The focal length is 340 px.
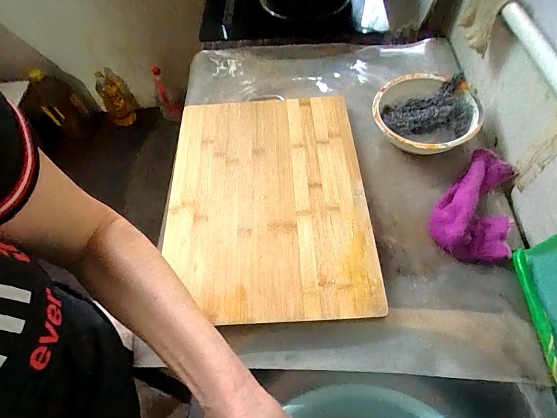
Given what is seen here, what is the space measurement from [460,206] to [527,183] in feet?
0.326

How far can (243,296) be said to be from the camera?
1.350ft

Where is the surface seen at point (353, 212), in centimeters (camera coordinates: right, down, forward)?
(10.5, 0.4, 47.0)

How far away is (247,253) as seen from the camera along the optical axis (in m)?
0.444

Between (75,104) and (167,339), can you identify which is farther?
(75,104)

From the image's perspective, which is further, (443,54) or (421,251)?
(443,54)

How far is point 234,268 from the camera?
16.95 inches

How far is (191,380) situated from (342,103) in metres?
0.451

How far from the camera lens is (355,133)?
567 millimetres

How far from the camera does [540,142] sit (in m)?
0.427

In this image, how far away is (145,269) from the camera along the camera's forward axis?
29.4 cm

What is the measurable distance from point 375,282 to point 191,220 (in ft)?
0.859

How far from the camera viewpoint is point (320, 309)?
15.77 inches

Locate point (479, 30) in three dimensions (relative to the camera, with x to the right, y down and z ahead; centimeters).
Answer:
(30.2, -26.8, 50.8)

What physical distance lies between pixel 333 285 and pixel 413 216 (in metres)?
0.157

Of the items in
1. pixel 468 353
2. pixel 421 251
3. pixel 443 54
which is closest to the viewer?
pixel 468 353

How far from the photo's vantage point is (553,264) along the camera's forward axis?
0.377 m

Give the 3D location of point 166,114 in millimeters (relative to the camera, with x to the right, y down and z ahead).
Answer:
(-554, -469, 1675)

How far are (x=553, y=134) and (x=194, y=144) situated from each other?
491mm

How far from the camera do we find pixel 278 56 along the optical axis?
2.258 ft

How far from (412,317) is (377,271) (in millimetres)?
68

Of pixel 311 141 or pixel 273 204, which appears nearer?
pixel 273 204

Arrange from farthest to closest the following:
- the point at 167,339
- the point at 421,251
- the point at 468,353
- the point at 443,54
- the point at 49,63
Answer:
the point at 49,63
the point at 443,54
the point at 421,251
the point at 468,353
the point at 167,339
